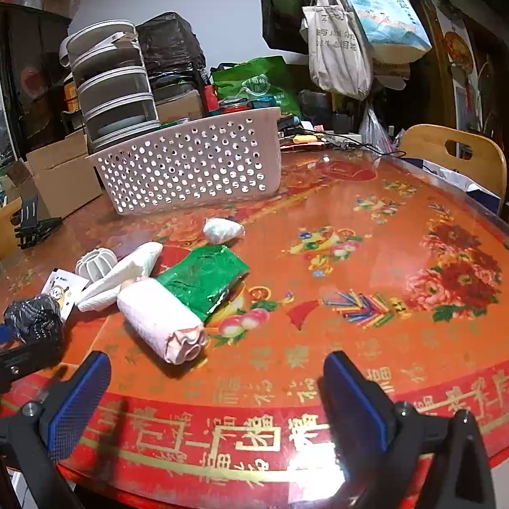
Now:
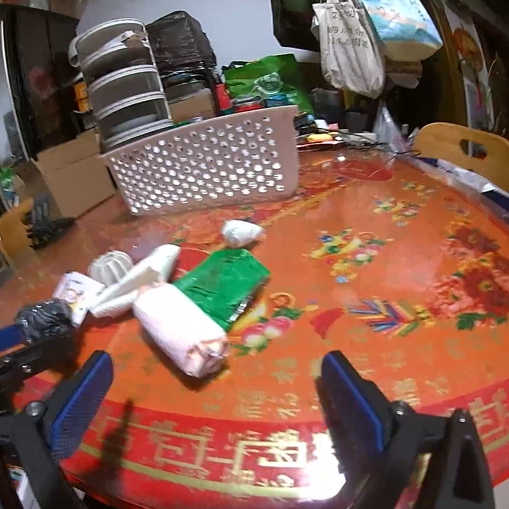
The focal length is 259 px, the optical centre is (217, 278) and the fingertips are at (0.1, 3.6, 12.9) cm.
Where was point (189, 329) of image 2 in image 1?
[169, 320]
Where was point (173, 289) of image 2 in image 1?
[155, 284]
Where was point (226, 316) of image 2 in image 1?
[205, 308]
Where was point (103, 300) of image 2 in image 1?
[88, 295]
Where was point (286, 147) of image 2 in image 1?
[269, 148]
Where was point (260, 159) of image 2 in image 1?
[243, 159]
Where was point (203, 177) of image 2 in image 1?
[187, 178]
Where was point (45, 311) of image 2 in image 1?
[33, 306]
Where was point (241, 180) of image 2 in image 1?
[224, 180]
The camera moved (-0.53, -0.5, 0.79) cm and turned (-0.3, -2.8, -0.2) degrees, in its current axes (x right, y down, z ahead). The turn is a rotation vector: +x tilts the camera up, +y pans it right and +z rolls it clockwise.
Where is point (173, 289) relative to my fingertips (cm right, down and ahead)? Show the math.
In image 1: (155, 284)
Lens distortion: small
With the camera's turn undone = (155, 284) rotated by (0.3, 2.8, 0.2) degrees = (168, 282)
Parallax in y = 282 - 289 = -7 px, too small to triangulate
Depth by eye: about 17.0 cm
Right of the camera = (x - centre x) * depth / focal length = (173 - 217) * 17.0 / 259 = -2.9 cm
Down from the camera = (y - centre y) * depth / focal length = (289 - 278) * 17.0 / 259 = 0.7 cm
From the fingertips = (right, down, depth) - fingertips = (-2.9, 0.7, 17.0) - (0.1, 3.6, 12.9) = (-3.0, -2.9, 4.1) cm
Between the fingers? no
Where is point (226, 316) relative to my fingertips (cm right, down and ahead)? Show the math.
In image 1: (205, 308)
Lens distortion: small
With the camera's turn undone = (205, 308) rotated by (0.3, 2.8, 0.2) degrees = (218, 307)
Parallax in y = 307 - 316 = -9 px, too small to triangulate
Depth by eye: about 16.2 cm
Right of the camera = (x - centre x) * depth / focal length = (226 - 217) * 16.2 / 259 = 0.6 cm
Down from the camera = (y - centre y) * depth / focal length = (316 - 278) * 16.2 / 259 = 2.4 cm
From the fingertips = (right, down, depth) - fingertips = (0.6, 2.4, 16.2) - (0.1, 3.6, 12.9) = (0.5, -1.2, 3.3) cm
Between the fingers? no
